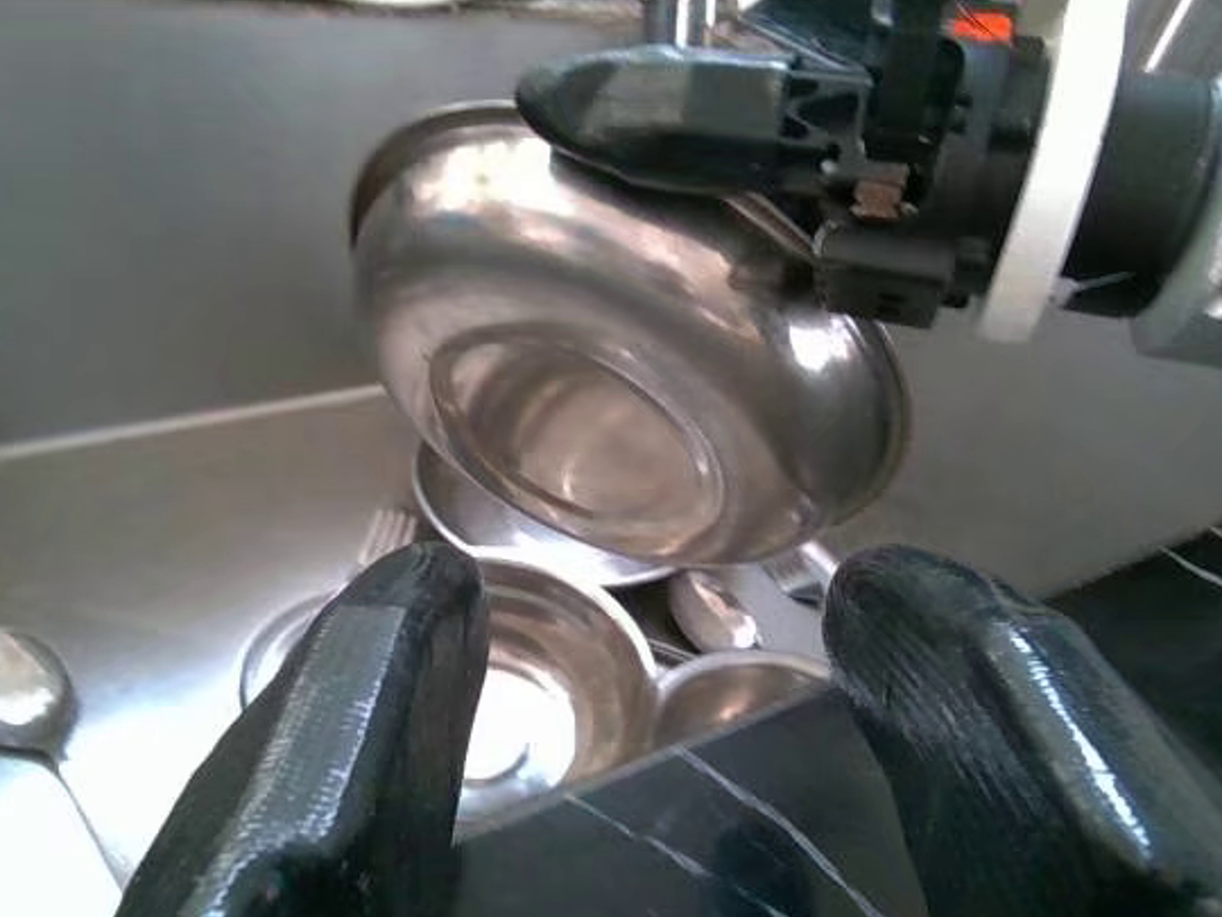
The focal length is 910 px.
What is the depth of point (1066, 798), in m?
0.060
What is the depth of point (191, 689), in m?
0.384
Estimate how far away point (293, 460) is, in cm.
49.3
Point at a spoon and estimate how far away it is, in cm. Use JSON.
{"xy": [10, 687], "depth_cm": 35.2}
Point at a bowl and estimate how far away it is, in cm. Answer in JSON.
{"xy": [616, 390], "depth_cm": 25.1}
